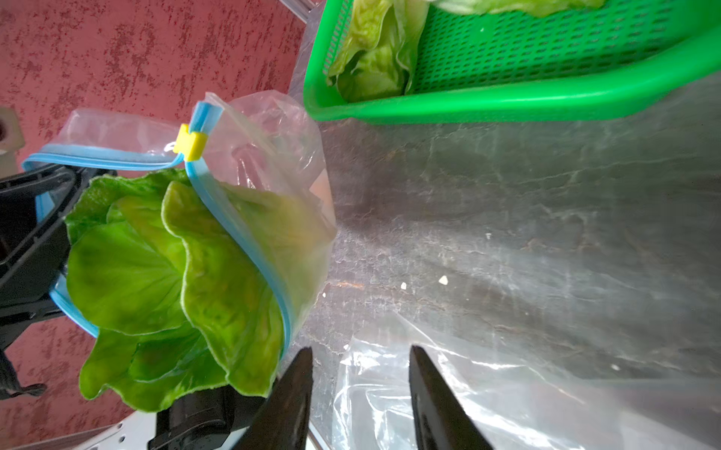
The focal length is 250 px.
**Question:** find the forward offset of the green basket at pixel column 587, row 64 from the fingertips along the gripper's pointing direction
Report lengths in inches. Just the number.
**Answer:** 6.9

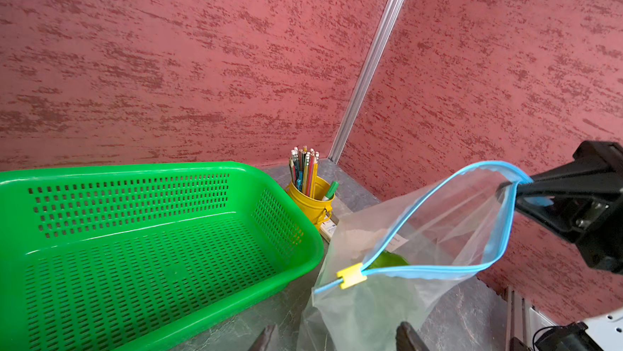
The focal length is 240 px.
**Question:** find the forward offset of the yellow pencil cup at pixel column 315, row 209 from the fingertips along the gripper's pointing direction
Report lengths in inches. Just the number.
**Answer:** 13.6

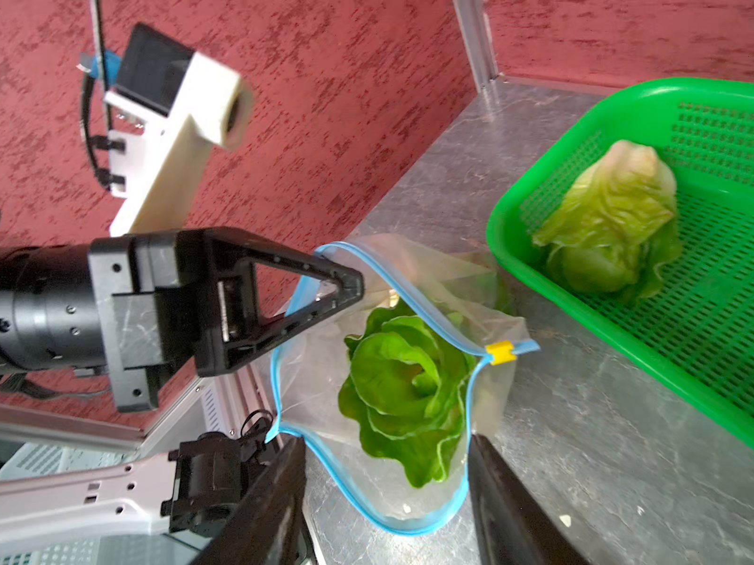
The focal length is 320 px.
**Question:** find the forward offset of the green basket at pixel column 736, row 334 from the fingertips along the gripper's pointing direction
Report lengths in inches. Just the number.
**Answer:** 6.9

